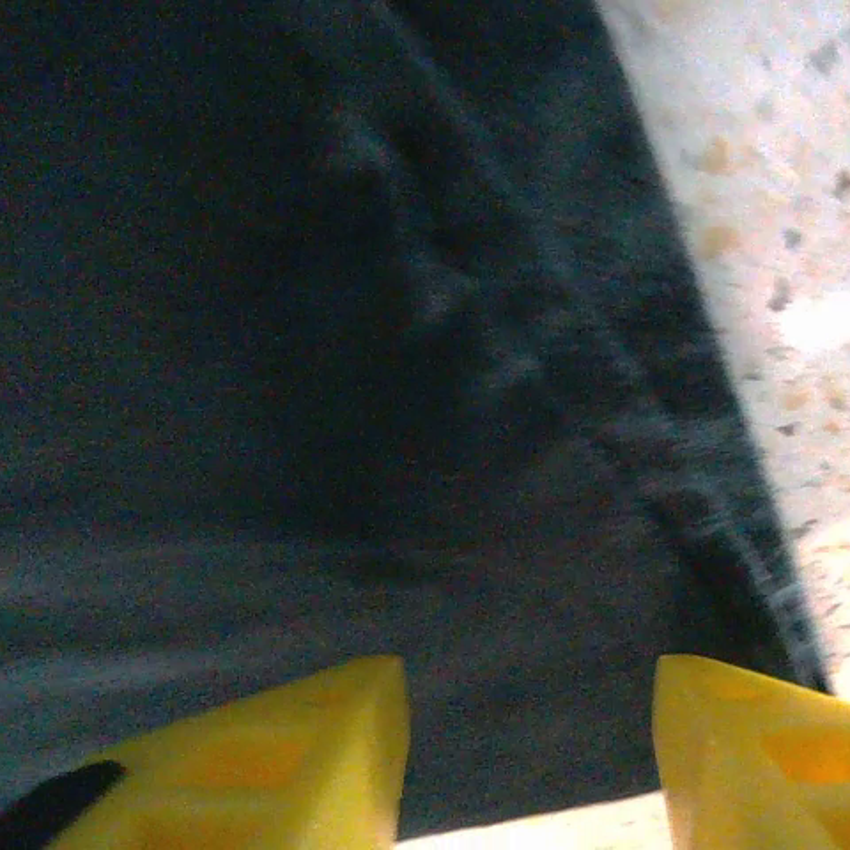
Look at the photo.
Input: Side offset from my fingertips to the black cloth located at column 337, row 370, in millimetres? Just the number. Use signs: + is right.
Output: -23
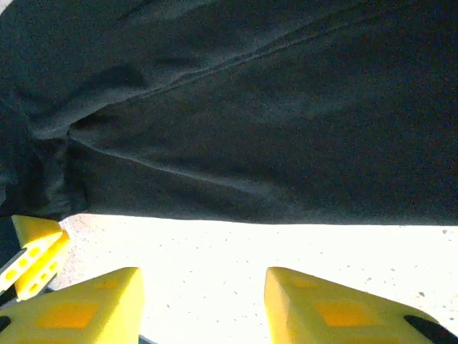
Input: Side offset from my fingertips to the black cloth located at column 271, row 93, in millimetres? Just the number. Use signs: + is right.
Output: +40
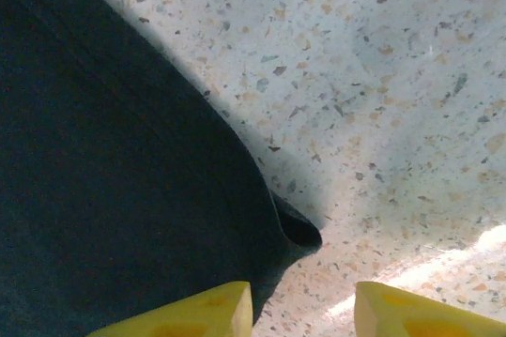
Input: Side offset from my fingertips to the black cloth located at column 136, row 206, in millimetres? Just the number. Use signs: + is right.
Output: -56
